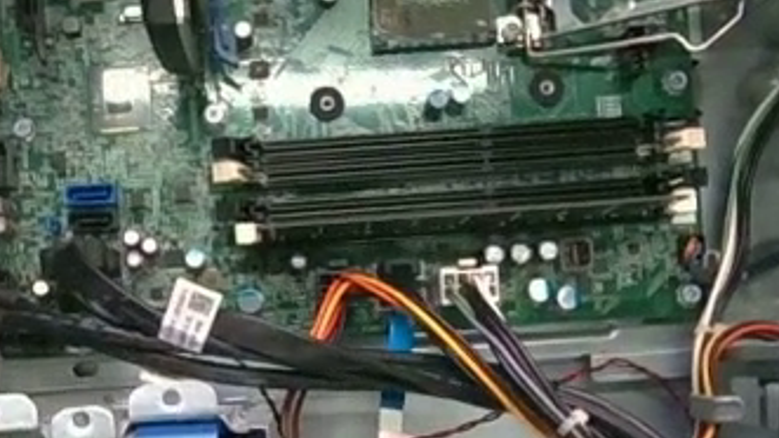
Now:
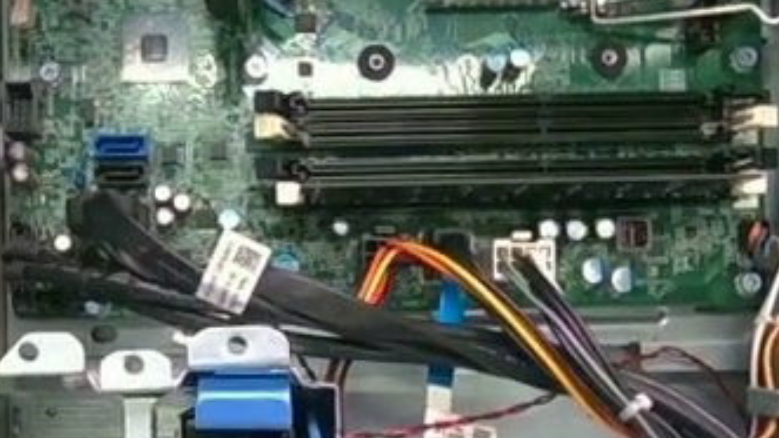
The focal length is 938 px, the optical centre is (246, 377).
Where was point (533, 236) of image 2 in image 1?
[477, 262]
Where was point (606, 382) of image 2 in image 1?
[543, 400]
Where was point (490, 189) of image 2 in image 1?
[437, 220]
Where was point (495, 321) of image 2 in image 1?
[440, 346]
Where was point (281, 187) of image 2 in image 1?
[239, 228]
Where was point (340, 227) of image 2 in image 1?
[298, 261]
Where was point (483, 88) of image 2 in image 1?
[428, 123]
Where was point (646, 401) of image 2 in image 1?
[582, 416]
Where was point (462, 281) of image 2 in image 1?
[408, 310]
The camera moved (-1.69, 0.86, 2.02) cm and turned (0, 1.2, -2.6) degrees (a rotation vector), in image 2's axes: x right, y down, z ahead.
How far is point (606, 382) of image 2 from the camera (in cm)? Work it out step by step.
In image 1: (543, 400)
Lens distortion: small
Without the rotation = (543, 400) rotated by (0, -1.2, 2.6) degrees = (520, 413)
Parallax in x = 520 - 606 = -86 px
Pixels from centre = 520 - 246 = 274 px
Depth = (focal length · move right - pixels from centre · move ahead) / parallax = (938 · (-1.69) - 274 · 2.02) / (-86) = (-1585.22 - 553.48) / (-86) = -2138.7 / (-86) = 24.9 cm
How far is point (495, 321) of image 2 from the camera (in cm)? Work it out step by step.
In image 1: (440, 346)
Lens distortion: small
Without the rotation = (440, 346) rotated by (0, -1.2, 2.6) degrees = (421, 354)
Parallax in x = 421 - 495 = -74 px
Pixels from centre = 421 - 246 = 175 px
Depth = (focal length · move right - pixels from centre · move ahead) / parallax = (938 · (-1.69) - 175 · 2.02) / (-74) = (-1585.22 - 353.5) / (-74) = -1938.72 / (-74) = 26.2 cm
